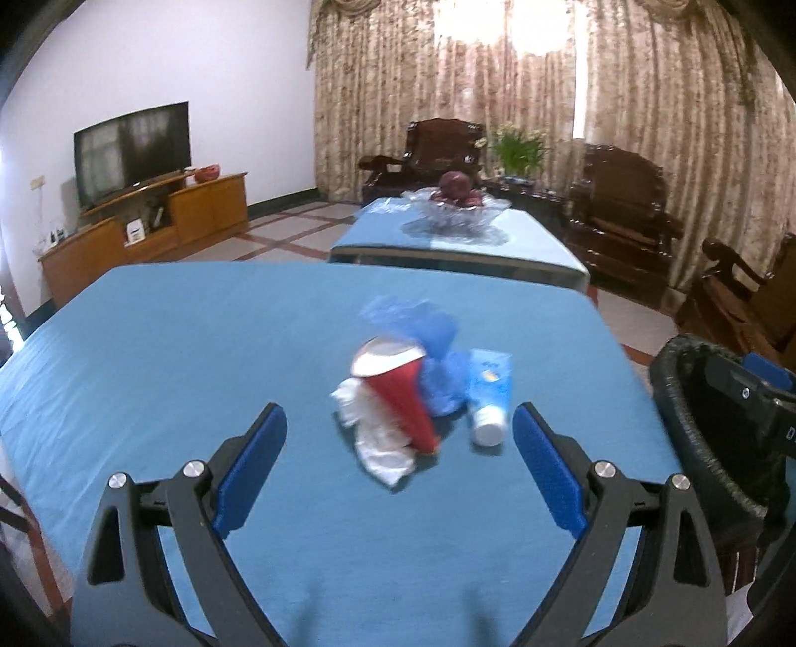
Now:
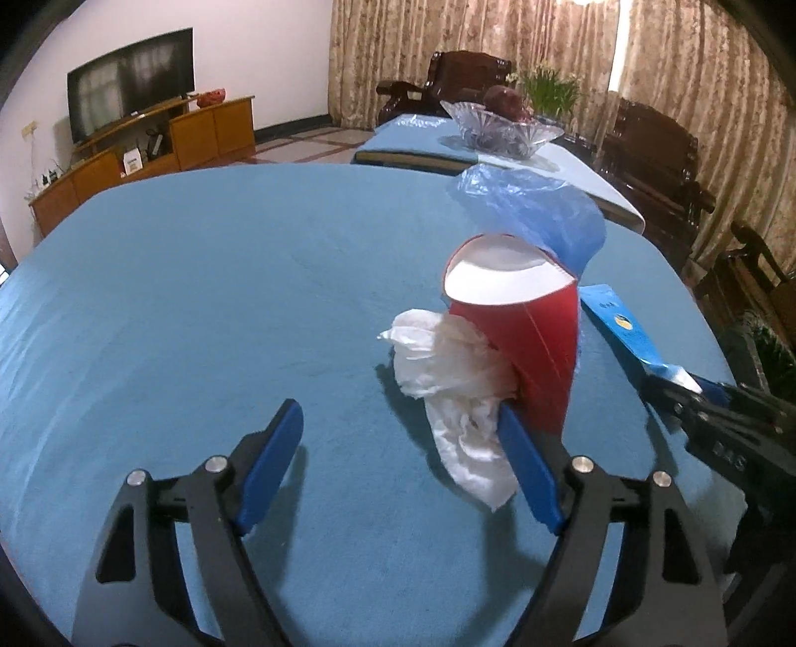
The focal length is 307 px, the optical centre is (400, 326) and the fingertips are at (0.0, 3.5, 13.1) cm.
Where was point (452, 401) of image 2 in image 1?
[362, 426]
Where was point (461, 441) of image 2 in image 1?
[371, 448]
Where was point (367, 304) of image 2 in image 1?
[327, 378]
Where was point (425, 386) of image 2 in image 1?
[349, 420]
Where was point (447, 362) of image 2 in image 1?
[358, 409]
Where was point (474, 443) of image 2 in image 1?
[379, 449]
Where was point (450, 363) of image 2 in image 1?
[360, 409]
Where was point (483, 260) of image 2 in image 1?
[377, 350]
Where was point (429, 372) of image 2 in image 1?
[350, 412]
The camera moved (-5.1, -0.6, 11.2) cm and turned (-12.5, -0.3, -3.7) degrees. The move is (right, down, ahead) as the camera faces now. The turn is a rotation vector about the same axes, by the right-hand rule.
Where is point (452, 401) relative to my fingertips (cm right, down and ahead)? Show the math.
In image 1: (362, 426)
Lens distortion: small
Without the rotation = (362, 426) rotated by (12.5, 0.3, 3.7) degrees = (361, 353)
Parallax in x = 361 − 452 = -91 px
Pixels from centre = 361 − 400 = -39 px
Depth = (focal length × move right − pixels from centre × move ahead) / parallax = (307 × (-5.1) − (-39) × 11.2) / (-91) = (-1565.7 − (-436.8)) / (-91) = -1128.9 / (-91) = 12.4 cm
Right of the camera = (x − centre x) × depth / focal length = (452 − 400) × 12.4 / 307 = 2.1 cm
Down from the camera = (y − centre y) × depth / focal length = (401 − 326) × 12.4 / 307 = 3.0 cm
From the fingertips = (right, down, depth) − fingertips = (2.1, 3.0, 12.4) − (0.0, 3.5, 13.1) = (2.1, -0.5, -0.7) cm
Between the fingers? maybe
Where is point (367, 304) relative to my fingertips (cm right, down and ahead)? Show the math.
In image 1: (327, 378)
Lens distortion: too large to triangulate
Estimated depth ≈ 19.5 cm
Right of the camera = (x − centre x) × depth / focal length = (367 − 400) × 19.5 / 307 = -2.1 cm
Down from the camera = (y − centre y) × depth / focal length = (304 − 326) × 19.5 / 307 = -1.4 cm
From the fingertips = (right, down, depth) − fingertips = (-2.1, -1.4, 19.5) − (0.0, 3.5, 13.1) = (-2.1, -4.9, 6.4) cm
Between the fingers? no
